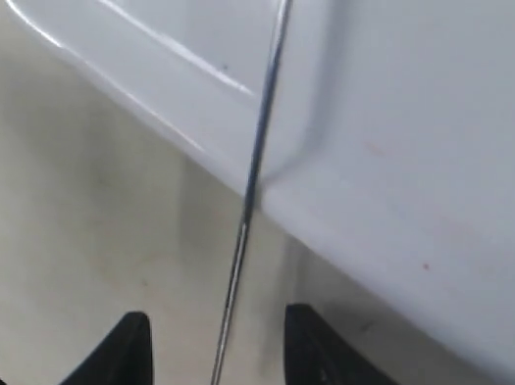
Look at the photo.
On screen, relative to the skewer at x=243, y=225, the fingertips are lower.
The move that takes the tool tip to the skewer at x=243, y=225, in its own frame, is 7 millimetres to the right, 27 millimetres up and 17 millimetres forward.
